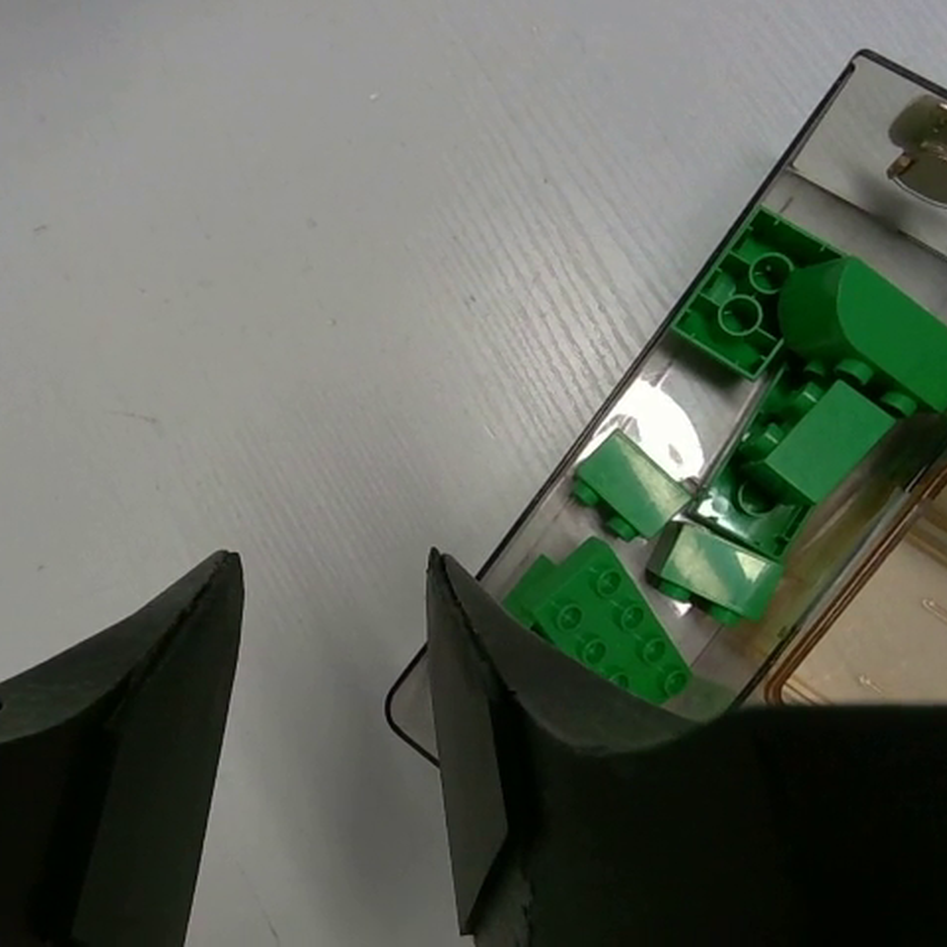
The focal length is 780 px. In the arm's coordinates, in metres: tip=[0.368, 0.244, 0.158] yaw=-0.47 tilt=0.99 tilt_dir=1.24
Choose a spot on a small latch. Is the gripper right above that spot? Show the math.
Small latch: at (938, 146)
Where the gripper would land: (427, 561)
Gap right in the picture ≈ 0.153 m
Gap up in the picture ≈ 0.119 m
Picture right, in the arm's axes = (cos(yaw), sin(yaw)) = (cos(-0.47), sin(-0.47)) = (0.892, -0.453)
Picture up, in the arm's axes = (-sin(yaw), cos(yaw)) = (0.453, 0.892)
Move = gap right · picture right + gap up · picture up = 0.153 · (0.892, -0.453) + 0.119 · (0.453, 0.892) = (0.190, 0.037) m
Goal = tip + move = (0.368, 0.244) + (0.190, 0.037) = (0.558, 0.281) m
Distance to move = √(0.190² + 0.037²) = 0.194 m
Lined up (within 0.02 m)? 0.194 ≥ 0.02, so no
